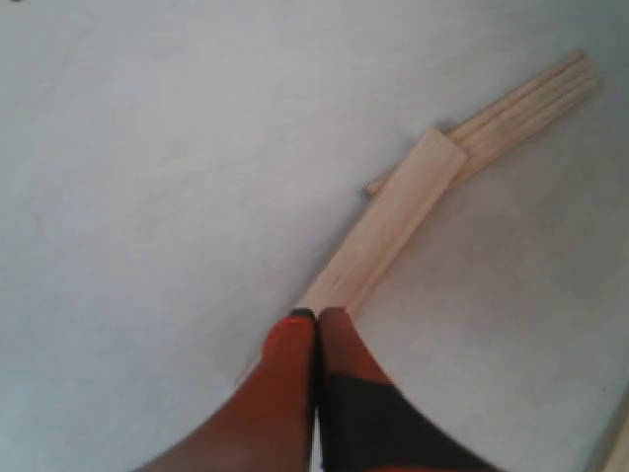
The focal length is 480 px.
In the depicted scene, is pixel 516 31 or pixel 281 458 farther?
pixel 516 31

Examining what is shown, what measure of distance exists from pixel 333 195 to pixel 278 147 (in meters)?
0.026

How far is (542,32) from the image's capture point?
0.204m

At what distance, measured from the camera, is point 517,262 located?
0.186 meters

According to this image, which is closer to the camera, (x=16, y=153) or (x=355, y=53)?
(x=16, y=153)

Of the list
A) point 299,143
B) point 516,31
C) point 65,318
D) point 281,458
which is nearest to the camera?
point 281,458

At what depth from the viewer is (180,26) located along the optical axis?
0.577 feet

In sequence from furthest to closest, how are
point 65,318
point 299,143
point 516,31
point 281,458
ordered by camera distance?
point 516,31 > point 299,143 > point 65,318 > point 281,458

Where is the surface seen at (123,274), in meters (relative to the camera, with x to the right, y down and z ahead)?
(-0.063, 0.012, 0.161)

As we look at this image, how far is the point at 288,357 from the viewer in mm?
91

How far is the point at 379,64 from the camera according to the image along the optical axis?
18.9 cm

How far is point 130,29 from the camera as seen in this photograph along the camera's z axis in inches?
6.79

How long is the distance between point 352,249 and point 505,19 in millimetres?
120

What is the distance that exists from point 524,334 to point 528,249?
3.2cm

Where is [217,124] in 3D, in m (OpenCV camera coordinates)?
(-0.035, -0.040, 0.174)

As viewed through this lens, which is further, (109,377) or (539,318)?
(539,318)

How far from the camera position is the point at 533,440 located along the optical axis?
18.0 cm

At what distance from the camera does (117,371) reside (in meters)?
0.157

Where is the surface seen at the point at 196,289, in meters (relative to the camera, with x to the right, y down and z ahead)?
(-0.040, 0.018, 0.165)

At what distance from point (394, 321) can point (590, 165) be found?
106 millimetres

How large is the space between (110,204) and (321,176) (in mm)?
74

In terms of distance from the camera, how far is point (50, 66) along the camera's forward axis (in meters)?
0.165

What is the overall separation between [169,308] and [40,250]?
44 mm
